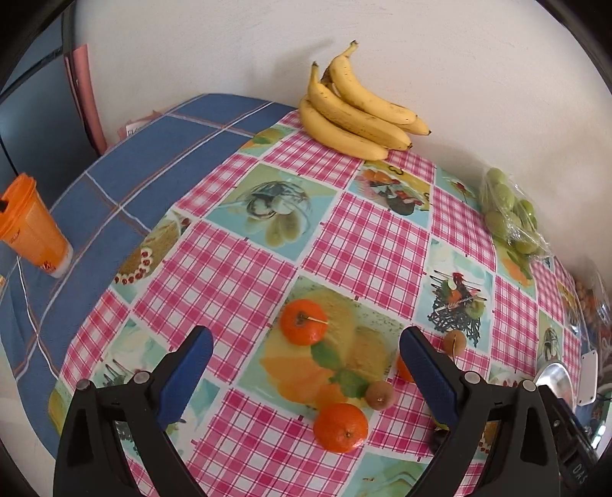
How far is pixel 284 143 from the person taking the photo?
0.334 meters

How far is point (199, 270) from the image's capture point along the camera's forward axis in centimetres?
21.4

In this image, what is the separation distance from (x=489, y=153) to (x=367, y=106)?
0.255 metres

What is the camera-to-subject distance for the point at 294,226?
0.830ft

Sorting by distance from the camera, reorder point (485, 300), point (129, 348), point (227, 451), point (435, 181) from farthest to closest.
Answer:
point (435, 181) > point (485, 300) > point (129, 348) > point (227, 451)

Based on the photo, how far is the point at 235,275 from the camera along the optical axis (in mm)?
216

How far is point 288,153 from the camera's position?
0.321m

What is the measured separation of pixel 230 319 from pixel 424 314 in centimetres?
19.1

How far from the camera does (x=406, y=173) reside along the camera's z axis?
0.339 m

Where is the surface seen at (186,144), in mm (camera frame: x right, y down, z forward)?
(-198, -197, 320)

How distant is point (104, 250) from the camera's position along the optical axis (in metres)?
0.208

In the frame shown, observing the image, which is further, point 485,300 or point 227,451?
point 485,300

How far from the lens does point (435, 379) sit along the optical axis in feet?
0.235

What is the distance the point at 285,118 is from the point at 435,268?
0.368m

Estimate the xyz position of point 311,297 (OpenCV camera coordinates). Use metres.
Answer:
(0.006, 0.032, 0.213)

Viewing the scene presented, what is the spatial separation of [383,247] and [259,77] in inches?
18.07

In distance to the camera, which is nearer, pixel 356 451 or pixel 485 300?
pixel 356 451

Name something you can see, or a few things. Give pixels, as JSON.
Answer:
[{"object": "orange cup", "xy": [31, 229]}]
